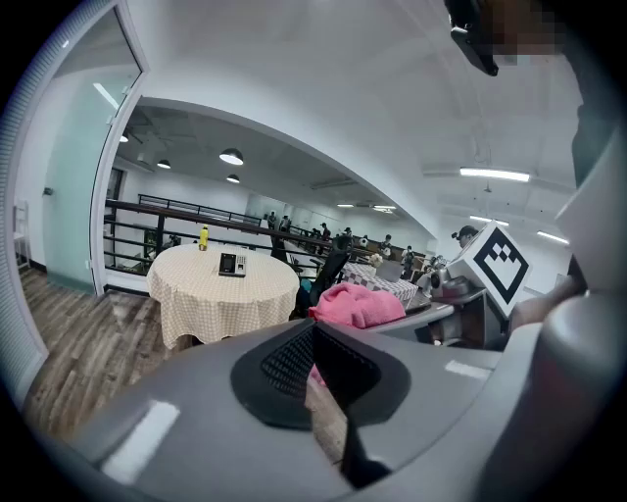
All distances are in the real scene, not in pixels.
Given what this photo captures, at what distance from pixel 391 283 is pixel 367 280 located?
432mm

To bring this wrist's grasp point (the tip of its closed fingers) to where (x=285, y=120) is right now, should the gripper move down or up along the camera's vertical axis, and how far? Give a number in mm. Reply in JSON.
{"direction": "up", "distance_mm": 1808}

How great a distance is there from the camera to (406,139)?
9.026 ft

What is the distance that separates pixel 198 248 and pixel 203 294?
73.7cm

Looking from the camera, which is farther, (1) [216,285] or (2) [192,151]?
(2) [192,151]

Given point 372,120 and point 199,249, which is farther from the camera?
point 372,120

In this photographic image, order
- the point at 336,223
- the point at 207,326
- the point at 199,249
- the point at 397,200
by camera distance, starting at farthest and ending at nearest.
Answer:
the point at 336,223 > the point at 397,200 > the point at 199,249 > the point at 207,326

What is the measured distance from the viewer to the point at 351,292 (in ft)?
0.564

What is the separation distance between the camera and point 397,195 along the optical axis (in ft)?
10.522

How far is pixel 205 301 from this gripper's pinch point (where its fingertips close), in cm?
71.0

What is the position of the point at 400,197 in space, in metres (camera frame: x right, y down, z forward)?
(2.223, -1.287, 3.294)

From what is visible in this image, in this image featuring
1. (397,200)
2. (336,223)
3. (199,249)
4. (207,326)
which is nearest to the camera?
(207,326)

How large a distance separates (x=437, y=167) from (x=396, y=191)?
1.828 metres

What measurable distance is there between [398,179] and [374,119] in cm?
153.9

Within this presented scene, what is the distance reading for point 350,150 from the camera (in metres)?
2.266

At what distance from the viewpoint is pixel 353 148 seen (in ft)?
7.526

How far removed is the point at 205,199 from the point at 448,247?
1156.3 cm

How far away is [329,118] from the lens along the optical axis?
6.357ft

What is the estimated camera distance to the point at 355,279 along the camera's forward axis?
1.939 m

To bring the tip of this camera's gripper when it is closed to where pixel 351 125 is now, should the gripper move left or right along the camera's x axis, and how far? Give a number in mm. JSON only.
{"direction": "right", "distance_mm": 698}

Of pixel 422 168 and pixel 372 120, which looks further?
pixel 422 168

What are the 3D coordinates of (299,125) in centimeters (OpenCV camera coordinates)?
(-18.3, -174.2, 173.5)

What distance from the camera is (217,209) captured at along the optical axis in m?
6.777

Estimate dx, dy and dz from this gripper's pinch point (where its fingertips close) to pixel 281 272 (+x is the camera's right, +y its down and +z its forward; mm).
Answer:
(-260, 142, 1082)

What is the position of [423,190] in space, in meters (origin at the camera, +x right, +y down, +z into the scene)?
(3.714, -1.926, 4.037)

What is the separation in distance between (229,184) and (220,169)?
3.407 feet

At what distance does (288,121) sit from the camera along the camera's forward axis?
1642 millimetres
